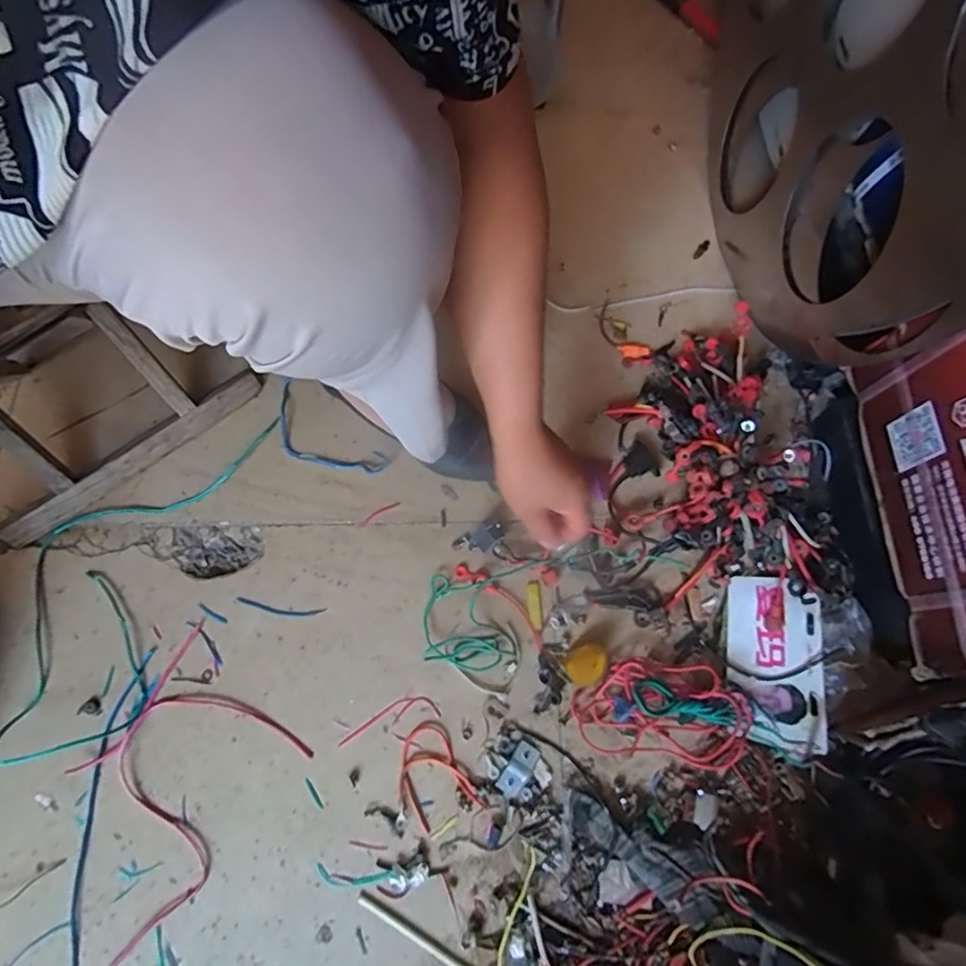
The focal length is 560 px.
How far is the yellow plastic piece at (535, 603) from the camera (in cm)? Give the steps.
Edge pixels: (533, 580), (537, 632)
Real size ≈ 5.3 cm
Size in pixels = √((537 - 533)² + (632 - 580)²) = 52 px
Distance from the camera = focal length × real size / size in pixels = 560 × 5.3 / 52 = 57.1 cm
